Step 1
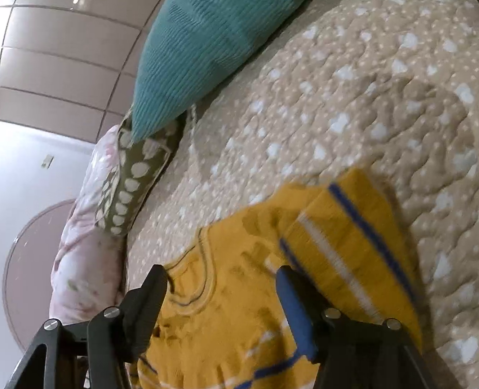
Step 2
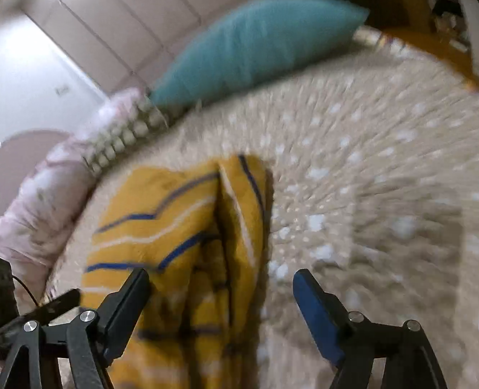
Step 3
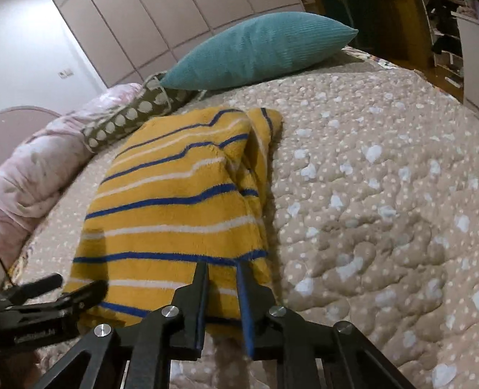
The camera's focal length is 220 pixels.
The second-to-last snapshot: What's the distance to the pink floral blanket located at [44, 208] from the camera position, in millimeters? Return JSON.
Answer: {"value_mm": 482}
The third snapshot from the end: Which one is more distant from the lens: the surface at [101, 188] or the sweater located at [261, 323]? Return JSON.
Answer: {"value": "surface at [101, 188]"}
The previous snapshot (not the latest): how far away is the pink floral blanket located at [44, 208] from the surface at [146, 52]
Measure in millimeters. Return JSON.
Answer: {"value_mm": 1849}
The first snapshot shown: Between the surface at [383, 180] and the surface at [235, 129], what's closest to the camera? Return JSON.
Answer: {"value": "surface at [383, 180]"}
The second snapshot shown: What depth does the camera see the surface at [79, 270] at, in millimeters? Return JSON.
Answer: {"value_mm": 356}
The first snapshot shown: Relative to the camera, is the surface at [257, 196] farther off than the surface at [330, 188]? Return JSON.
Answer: {"value": true}
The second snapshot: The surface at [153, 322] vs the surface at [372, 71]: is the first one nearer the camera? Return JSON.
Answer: {"value": true}
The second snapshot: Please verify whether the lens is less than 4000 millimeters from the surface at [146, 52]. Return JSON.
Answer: {"value": true}
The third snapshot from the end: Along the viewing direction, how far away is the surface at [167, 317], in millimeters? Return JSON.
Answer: {"value_mm": 254}
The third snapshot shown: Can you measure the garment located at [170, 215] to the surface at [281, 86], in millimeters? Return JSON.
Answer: {"value_mm": 297}
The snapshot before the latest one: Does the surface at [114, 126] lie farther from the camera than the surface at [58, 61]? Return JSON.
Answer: {"value": false}
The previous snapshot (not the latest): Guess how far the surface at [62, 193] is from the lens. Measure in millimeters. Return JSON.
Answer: {"value_mm": 542}
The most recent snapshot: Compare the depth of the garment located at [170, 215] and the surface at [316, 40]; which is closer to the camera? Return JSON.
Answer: {"value": "garment located at [170, 215]"}
